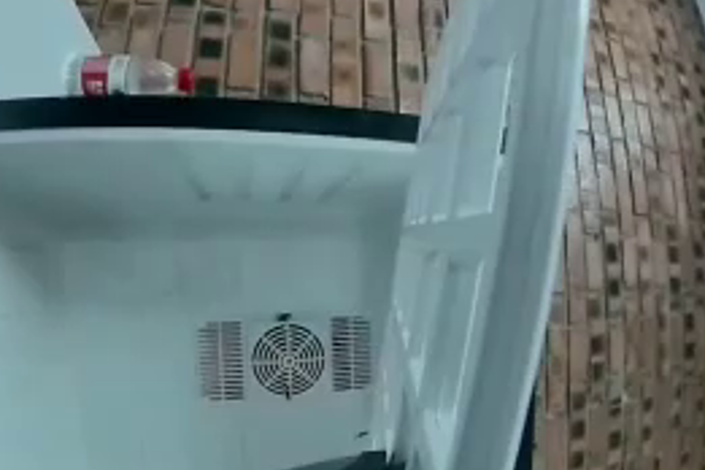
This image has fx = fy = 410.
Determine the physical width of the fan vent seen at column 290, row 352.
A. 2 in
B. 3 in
B.
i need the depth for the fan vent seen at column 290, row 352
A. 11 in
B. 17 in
B.
